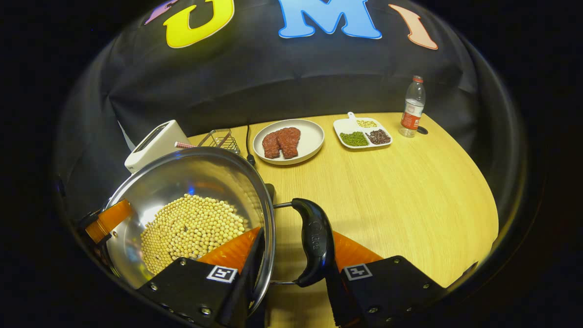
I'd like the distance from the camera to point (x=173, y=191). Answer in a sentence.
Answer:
The depth is 19.8cm.
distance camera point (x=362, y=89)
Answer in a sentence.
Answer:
The camera is 45.7cm from point (x=362, y=89).
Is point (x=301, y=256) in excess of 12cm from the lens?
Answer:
yes
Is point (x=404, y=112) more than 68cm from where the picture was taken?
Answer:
no
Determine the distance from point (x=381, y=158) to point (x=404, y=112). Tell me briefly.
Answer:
Estimated: 20.2cm.
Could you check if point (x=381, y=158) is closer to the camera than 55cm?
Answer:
yes
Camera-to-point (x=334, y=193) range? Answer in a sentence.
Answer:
It's 31.2cm away.
